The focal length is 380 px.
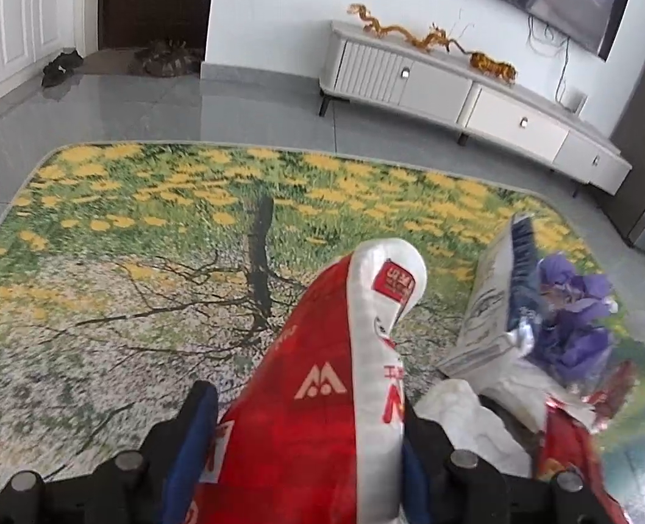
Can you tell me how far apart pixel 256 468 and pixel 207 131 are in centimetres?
138.9

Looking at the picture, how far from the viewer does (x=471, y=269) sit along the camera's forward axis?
286mm

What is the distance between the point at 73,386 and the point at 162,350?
5.2 cm

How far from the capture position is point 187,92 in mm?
1540

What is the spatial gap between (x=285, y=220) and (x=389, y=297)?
6.36 inches

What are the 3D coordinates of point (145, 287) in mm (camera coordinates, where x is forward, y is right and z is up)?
(203, -104, -14)

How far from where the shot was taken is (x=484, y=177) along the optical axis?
1.563 m

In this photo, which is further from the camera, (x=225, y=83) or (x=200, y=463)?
(x=225, y=83)

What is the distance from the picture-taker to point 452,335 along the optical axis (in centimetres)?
23.1

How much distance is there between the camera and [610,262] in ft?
4.654

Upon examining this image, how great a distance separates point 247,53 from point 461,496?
1953 mm

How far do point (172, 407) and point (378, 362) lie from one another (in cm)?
11.2

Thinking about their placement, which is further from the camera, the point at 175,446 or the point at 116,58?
the point at 116,58

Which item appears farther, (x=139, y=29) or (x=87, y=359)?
(x=139, y=29)

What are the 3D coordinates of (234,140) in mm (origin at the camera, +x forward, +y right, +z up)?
(1277, -311, 442)

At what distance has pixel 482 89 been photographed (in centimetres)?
144.7

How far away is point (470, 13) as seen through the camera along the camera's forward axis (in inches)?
55.81

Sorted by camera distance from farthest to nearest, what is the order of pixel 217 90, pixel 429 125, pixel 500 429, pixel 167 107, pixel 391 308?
pixel 429 125 > pixel 217 90 > pixel 167 107 > pixel 500 429 > pixel 391 308

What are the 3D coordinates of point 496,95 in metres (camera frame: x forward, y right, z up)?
(1.459, 0.797, 0.765)

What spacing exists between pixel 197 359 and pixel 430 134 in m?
1.821

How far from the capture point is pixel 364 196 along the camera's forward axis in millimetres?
323

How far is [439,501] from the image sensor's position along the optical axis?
64 millimetres

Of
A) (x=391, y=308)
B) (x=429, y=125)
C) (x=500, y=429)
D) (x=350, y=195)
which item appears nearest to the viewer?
(x=391, y=308)
